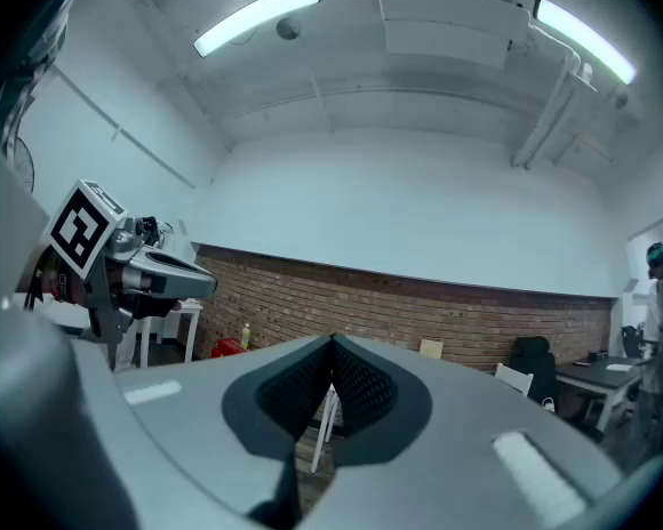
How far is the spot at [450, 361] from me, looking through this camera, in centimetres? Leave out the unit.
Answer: 110.8
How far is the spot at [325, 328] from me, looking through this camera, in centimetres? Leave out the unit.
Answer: 141.3
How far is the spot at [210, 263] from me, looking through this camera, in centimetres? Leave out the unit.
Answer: 191.3
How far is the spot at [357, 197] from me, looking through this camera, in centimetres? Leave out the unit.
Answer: 146.5
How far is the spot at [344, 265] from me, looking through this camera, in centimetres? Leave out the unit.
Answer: 135.2
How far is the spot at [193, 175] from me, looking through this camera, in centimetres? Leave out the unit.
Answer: 181.7
